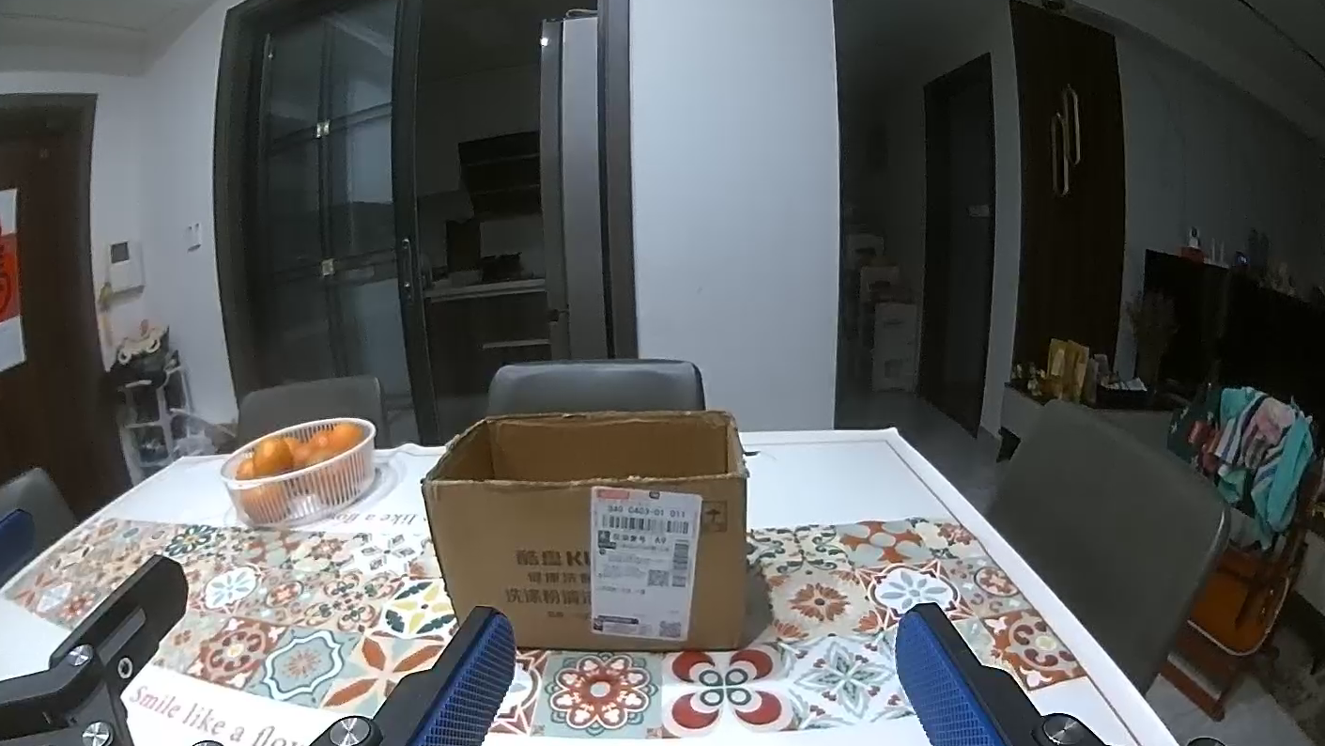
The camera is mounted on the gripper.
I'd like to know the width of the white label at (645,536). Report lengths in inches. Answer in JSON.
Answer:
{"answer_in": 2.9}
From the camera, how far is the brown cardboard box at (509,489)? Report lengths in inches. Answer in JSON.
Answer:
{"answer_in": 14.9}
